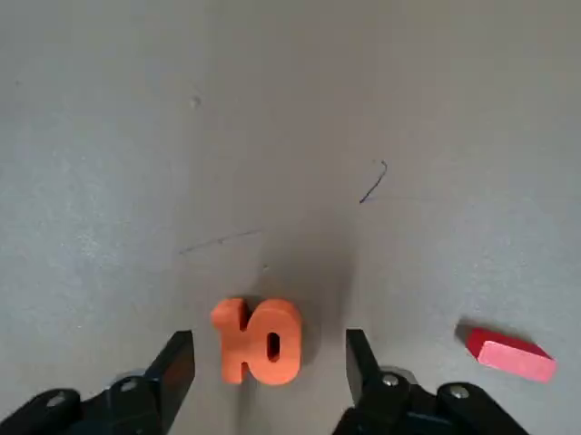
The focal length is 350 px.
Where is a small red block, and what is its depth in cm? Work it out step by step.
Pixel: (513, 355)
Opposite edges: (506, 371), (516, 339)
Size in pixels = sqrt((516 - 506)^2 + (371 - 339)^2) = 34 px
Physical size ≈ 1.5 cm
Depth = focal length * physical size / size in pixels = 350 * 1.5 / 34 = 15.4 cm
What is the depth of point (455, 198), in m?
0.150
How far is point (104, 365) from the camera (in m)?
0.177
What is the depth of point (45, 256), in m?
0.170
